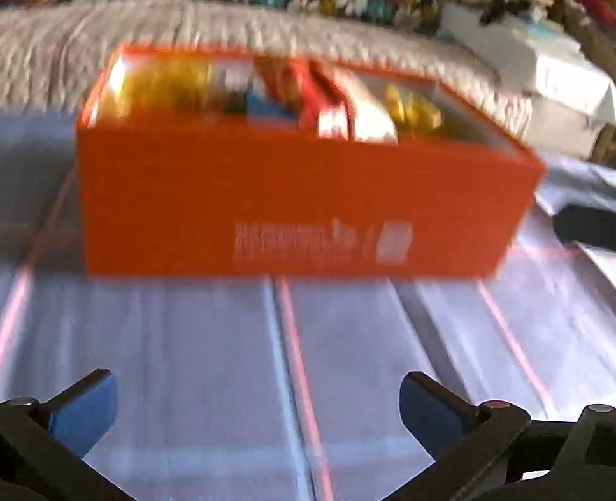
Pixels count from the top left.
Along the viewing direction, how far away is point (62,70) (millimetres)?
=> 682
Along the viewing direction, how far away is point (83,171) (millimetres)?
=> 214
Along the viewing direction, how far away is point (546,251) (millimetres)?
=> 389
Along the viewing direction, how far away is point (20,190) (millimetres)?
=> 316
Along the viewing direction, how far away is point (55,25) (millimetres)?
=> 774
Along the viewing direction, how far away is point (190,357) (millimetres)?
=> 230
